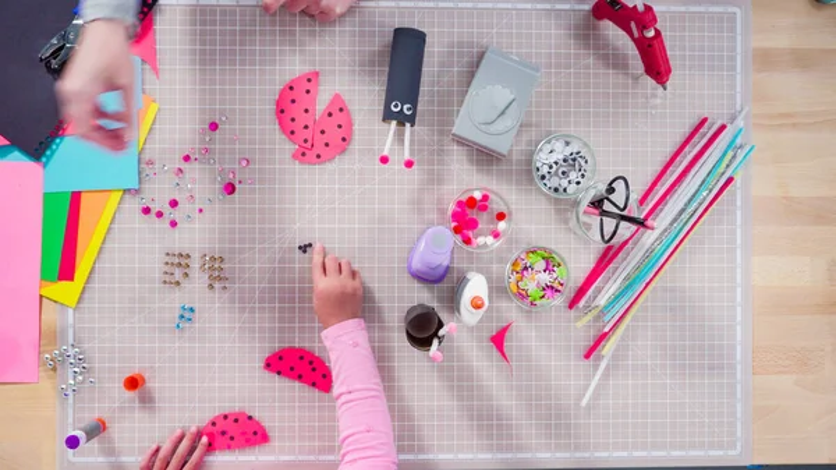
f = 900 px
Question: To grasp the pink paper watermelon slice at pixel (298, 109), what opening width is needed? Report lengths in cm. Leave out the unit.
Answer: 5.2

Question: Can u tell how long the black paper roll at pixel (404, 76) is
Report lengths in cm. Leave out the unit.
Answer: 12.2

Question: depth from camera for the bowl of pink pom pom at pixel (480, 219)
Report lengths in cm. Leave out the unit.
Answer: 120.6

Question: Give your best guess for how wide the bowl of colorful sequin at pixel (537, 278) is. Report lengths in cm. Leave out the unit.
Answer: 8.2

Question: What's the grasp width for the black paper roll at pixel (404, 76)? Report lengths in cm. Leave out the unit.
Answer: 4.0

